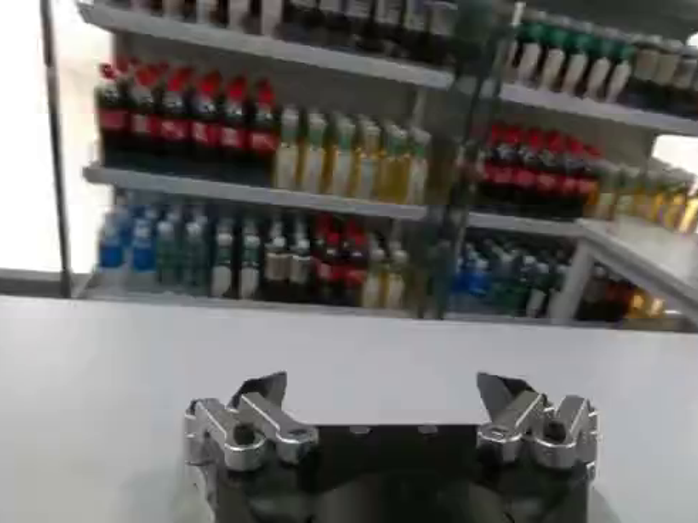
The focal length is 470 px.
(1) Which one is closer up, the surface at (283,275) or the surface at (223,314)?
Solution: surface at (223,314)
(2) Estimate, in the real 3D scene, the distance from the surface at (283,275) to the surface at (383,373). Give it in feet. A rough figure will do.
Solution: 3
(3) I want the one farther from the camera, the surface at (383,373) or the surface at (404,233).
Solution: surface at (404,233)
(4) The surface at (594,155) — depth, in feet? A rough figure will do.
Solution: 5
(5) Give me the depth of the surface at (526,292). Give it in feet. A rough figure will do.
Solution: 5
